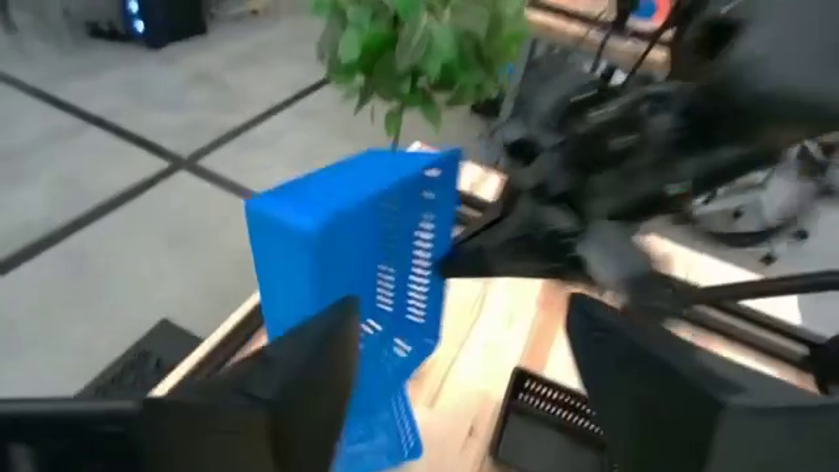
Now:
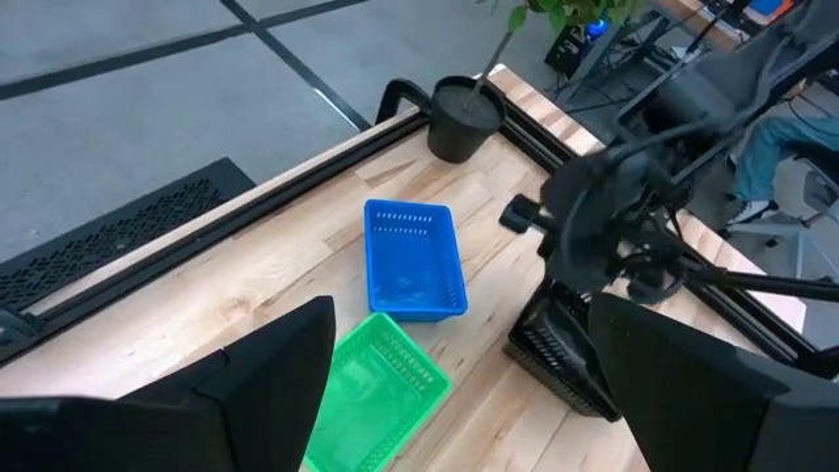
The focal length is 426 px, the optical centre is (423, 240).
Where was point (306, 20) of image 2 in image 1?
[233, 142]
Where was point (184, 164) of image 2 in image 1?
[138, 323]
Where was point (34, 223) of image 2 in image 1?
out of view
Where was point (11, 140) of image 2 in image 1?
out of view
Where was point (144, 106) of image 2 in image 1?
[86, 276]
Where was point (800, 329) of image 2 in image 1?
[800, 323]
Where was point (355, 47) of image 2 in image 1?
[287, 153]
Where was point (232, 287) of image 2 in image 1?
out of view
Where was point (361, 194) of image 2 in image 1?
hidden
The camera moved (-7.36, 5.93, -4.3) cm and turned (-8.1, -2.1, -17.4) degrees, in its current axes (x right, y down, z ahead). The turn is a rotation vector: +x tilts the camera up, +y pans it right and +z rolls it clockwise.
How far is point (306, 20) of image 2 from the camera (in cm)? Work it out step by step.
Same point in image 1: (233, 142)
Lens distortion: small
With the camera's turn undone = (233, 142) rotated by (8.1, 2.1, 17.4) degrees = (290, 26)
Shift in x = 290 - 306 = -16 px
Pixels from centre = 290 - 423 = -133 px
Depth = (focal length * move right - pixels from centre * move ahead) / shift = (426 * (-7.36) - (-133) * (-4.3)) / (-16) = (-3135.36 - 571.9) / (-16) = -3707.26 / (-16) = 231.7 cm
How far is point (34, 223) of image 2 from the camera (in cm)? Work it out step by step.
Same point in image 1: out of view, so can't triangulate
Estimated depth ~ 131.2 cm
